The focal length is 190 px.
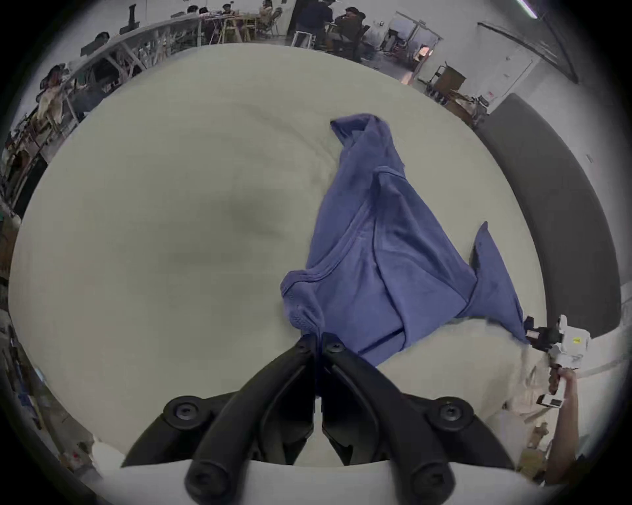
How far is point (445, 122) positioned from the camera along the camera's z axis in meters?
0.579
